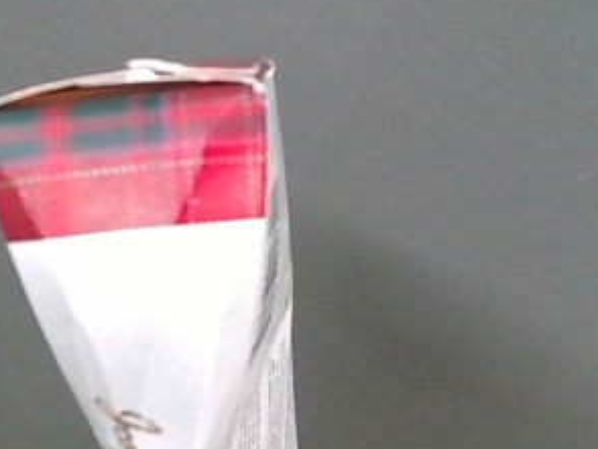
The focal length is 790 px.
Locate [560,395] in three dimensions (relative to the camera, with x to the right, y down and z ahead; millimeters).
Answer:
(175, 115, 533)

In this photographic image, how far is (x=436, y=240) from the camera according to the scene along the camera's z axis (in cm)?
51.3

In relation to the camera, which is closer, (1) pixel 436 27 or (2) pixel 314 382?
(1) pixel 436 27

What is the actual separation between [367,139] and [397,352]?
0.473 ft

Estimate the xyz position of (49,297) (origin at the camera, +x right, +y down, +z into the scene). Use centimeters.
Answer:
(-3.5, 1.0, 10.8)

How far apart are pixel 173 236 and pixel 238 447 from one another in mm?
71

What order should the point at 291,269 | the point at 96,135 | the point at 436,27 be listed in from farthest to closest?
the point at 291,269 → the point at 436,27 → the point at 96,135

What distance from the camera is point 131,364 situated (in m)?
0.110

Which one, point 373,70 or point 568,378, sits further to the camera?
point 568,378

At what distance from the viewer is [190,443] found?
11.1 centimetres

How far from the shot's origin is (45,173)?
0.107 meters

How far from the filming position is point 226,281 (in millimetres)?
111

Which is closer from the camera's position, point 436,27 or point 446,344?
point 436,27

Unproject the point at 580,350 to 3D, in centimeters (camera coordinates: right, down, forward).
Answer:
(18.5, 8.4, 52.6)

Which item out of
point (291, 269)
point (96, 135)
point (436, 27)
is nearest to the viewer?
point (96, 135)

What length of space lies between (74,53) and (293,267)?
0.195 m

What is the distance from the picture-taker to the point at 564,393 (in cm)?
53.3

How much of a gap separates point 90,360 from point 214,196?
29 mm

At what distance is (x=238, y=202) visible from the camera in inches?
4.32

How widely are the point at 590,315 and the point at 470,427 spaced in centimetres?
10.9

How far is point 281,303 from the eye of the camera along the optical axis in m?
0.137

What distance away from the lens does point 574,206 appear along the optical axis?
0.506 meters

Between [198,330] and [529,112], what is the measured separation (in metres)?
0.422
